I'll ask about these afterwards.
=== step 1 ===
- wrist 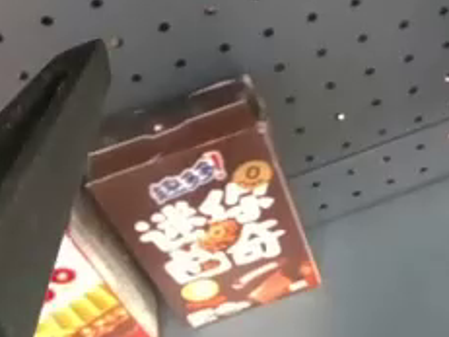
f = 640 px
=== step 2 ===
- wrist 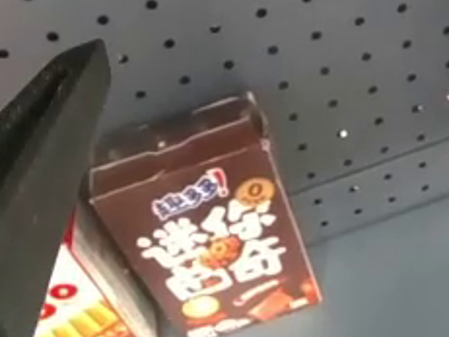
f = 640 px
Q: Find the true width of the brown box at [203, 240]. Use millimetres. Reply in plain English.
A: A grasp on the brown box at [203, 240] requires a jaw opening of about 92mm.
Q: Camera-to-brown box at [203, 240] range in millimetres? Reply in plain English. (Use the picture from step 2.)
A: The brown box at [203, 240] has a depth from the camera of 348mm.
